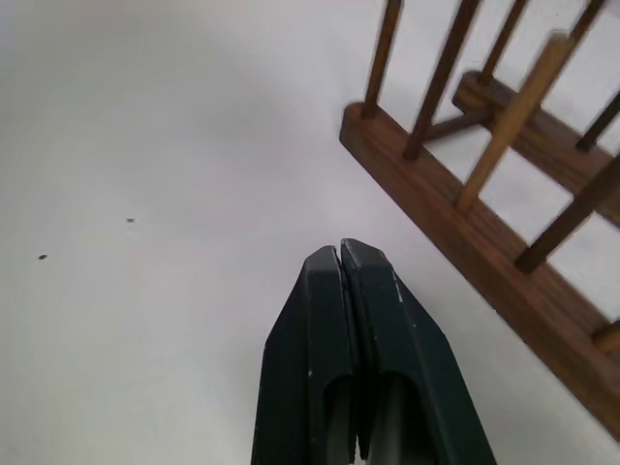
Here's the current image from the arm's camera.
<question>Work out how far the spot at (285,315) is from the camera's viewpoint. Use mm. No need to be exact. Say it as you would aloud.</question>
<answer>seventy-two millimetres</answer>
<question>Answer this for the image: the spot at (511,261) closer to the camera than the spot at (343,148)? (yes/no)</question>
<answer>yes</answer>
<question>Please tell me the depth of the spot at (339,140) as seen from the camera. Use mm. No need to be exact. Say it as you would aloud.</question>
<answer>two hundred twenty-one millimetres</answer>
<question>Tell me the distance from the viewpoint to the spot at (339,131). Use mm. No need to be exact. Say it as you would aloud.</question>
<answer>two hundred twenty-nine millimetres</answer>
<question>Who's farther from the camera here, the spot at (342,247) or the spot at (483,343)?</question>
<answer>the spot at (483,343)</answer>
